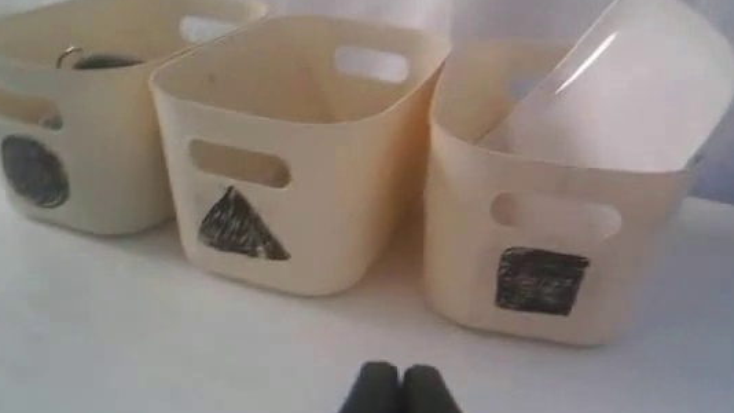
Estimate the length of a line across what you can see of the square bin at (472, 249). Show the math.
Physical size ≈ 15.4 cm
Opposite edges: (430, 171), (673, 214)
Size in the image = √((673 - 430)² + (214 - 171)²) = 247 px
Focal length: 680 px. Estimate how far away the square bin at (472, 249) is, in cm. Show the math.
Depth = focal length · physical size / size in the image = 680 · 15.4 / 247 = 42.4 cm
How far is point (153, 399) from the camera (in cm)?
41.2
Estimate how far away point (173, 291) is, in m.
0.511
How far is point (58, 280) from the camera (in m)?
0.516
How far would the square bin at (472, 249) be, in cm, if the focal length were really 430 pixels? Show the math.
Depth = focal length · physical size / size in the image = 430 · 15.4 / 247 = 26.8 cm
